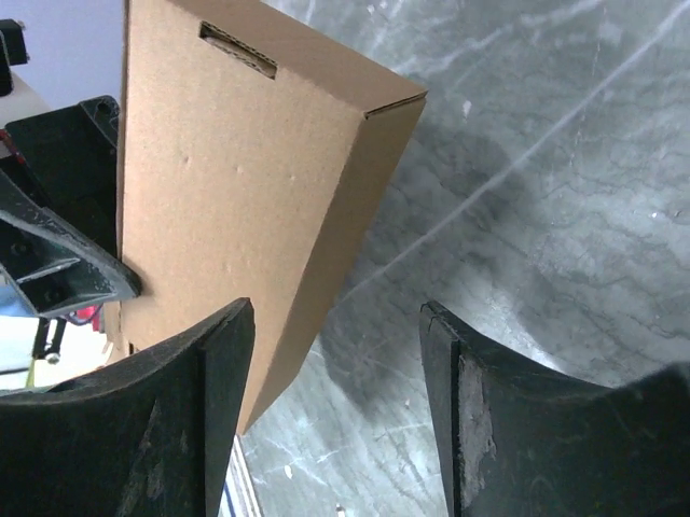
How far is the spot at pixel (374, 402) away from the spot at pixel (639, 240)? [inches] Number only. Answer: 5.9
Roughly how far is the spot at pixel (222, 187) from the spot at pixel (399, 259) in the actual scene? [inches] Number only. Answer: 3.6
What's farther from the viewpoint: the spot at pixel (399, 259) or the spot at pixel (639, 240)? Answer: spot at pixel (399, 259)
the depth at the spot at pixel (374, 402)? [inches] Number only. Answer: 8.8
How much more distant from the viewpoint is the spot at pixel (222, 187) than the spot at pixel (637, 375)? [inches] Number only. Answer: 1.2
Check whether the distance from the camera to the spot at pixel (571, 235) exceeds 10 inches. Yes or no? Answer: No
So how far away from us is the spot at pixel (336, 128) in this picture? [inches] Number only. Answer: 4.7
